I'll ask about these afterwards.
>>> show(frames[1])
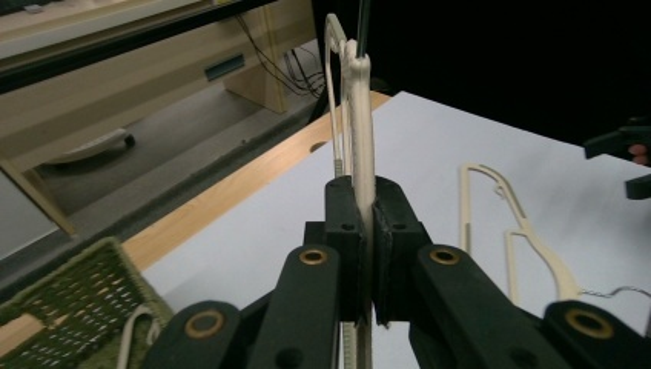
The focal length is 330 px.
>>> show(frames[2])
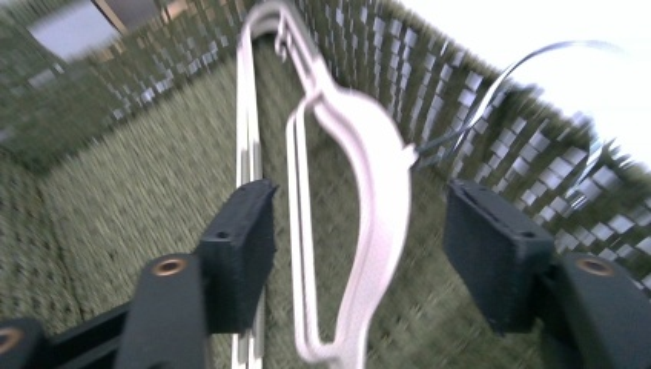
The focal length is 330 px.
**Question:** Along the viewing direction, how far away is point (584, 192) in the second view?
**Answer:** 14 cm.

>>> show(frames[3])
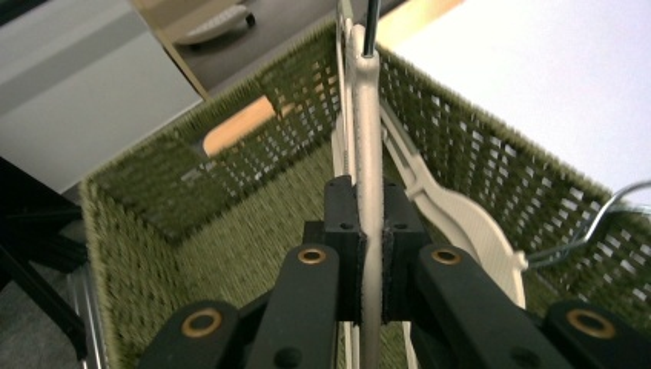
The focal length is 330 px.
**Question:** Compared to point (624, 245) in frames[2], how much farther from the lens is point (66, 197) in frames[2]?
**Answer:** 14 cm.

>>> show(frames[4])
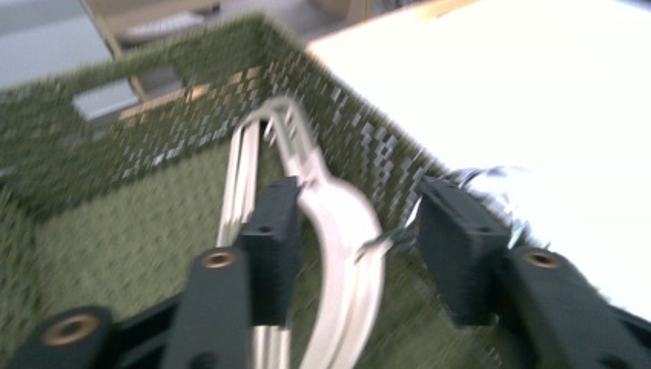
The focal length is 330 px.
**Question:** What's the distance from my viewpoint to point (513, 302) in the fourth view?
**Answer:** 6 cm.

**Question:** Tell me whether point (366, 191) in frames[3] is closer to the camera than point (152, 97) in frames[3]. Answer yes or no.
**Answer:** Yes.

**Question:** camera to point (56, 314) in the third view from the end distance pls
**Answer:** 21 cm.

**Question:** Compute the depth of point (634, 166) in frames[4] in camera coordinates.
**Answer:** 32 cm.

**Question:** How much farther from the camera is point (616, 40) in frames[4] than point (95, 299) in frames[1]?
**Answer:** 11 cm.

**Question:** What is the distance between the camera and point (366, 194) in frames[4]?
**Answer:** 27 cm.

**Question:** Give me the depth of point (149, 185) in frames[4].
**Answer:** 32 cm.

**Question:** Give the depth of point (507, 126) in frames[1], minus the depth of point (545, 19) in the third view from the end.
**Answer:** 31 cm.

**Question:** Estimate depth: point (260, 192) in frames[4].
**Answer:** 31 cm.

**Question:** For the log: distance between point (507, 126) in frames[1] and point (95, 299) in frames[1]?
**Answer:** 68 cm.

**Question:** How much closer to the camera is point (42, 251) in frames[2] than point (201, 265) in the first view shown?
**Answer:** 22 cm.

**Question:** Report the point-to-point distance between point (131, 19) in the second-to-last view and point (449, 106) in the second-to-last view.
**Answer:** 126 cm.

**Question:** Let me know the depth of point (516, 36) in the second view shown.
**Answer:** 30 cm.

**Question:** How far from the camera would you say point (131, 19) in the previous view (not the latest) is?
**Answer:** 111 cm.

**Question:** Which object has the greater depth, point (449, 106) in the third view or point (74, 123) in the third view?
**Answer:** Point (74, 123) in the third view.

